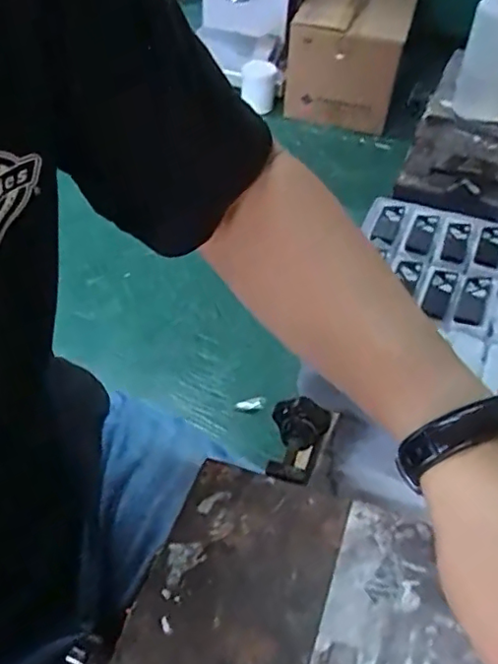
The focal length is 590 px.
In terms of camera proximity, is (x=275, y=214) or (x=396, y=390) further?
(x=275, y=214)

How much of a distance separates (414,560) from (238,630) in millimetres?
99

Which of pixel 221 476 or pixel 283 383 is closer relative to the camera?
pixel 221 476

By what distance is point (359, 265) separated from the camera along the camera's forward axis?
1.120 ft

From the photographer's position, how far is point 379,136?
1.785 metres

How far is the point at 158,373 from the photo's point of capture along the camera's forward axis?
1296 mm

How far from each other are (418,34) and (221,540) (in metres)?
1.845

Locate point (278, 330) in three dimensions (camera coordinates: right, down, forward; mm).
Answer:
(18, -1, 364)

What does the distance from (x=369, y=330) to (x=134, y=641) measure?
0.652 ft

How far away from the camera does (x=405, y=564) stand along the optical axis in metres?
0.305

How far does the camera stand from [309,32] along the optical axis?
185.9cm

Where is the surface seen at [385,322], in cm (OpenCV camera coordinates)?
(7.5, -0.5, 32.6)

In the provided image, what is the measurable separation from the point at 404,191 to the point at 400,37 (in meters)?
1.424

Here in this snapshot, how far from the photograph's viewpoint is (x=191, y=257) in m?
1.375

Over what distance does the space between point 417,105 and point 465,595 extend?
1.666 m

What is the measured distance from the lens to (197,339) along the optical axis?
4.322ft

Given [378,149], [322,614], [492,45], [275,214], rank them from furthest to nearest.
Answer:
[378,149] → [492,45] → [275,214] → [322,614]

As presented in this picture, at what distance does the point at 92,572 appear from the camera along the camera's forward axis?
16.23 inches

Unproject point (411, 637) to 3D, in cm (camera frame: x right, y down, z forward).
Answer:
(7.9, 14.8, 27.9)

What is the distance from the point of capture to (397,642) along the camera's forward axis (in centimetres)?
27.8

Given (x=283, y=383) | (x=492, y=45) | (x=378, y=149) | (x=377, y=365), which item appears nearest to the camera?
(x=377, y=365)

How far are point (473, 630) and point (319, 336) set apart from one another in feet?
0.543

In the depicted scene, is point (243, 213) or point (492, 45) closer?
point (243, 213)
